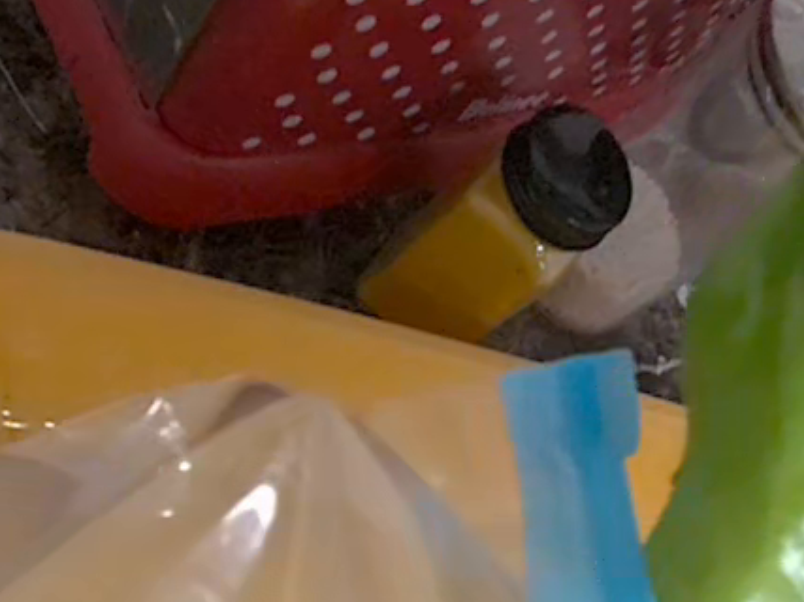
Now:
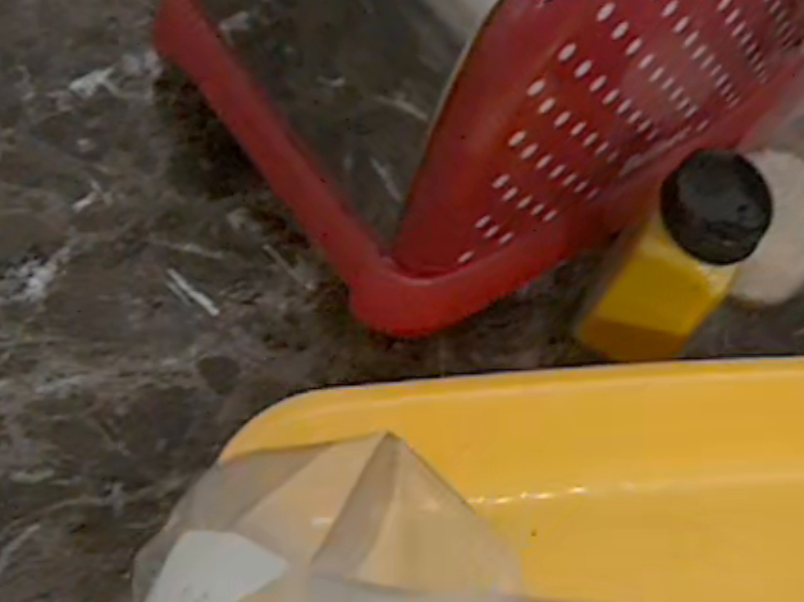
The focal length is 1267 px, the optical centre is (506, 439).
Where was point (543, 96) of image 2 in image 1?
out of view
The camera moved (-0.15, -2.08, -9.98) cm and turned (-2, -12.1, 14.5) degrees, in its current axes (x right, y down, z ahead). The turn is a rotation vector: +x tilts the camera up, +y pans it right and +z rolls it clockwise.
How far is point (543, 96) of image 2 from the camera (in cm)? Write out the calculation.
Same point in image 1: out of view, so can't triangulate
Depth ~ 42.7 cm
